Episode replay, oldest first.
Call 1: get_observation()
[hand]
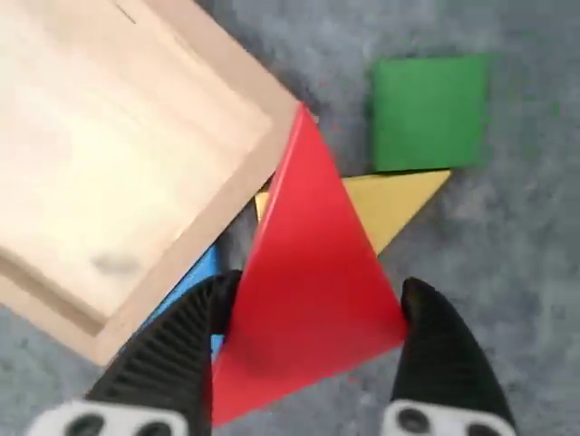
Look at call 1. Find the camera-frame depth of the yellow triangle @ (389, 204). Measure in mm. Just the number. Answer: 142
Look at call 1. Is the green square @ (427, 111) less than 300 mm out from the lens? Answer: Yes
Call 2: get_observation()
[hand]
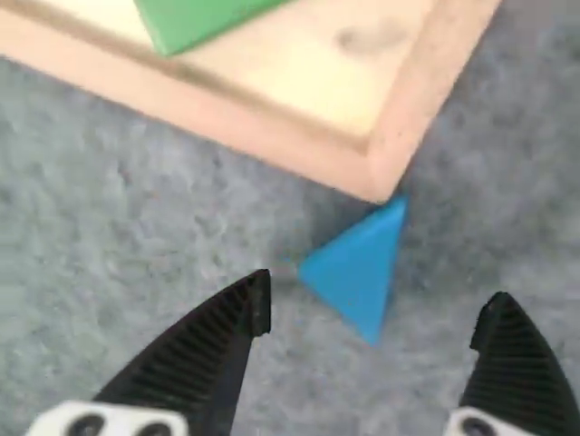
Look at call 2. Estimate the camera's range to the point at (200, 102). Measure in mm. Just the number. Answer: 103
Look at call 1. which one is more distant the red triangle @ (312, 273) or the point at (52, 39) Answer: point at (52, 39)
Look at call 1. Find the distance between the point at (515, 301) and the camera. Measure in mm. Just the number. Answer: 169
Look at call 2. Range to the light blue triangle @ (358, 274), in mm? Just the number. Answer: 119
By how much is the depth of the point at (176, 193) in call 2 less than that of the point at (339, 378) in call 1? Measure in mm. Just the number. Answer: 56
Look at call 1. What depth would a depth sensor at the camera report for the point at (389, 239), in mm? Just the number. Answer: 146
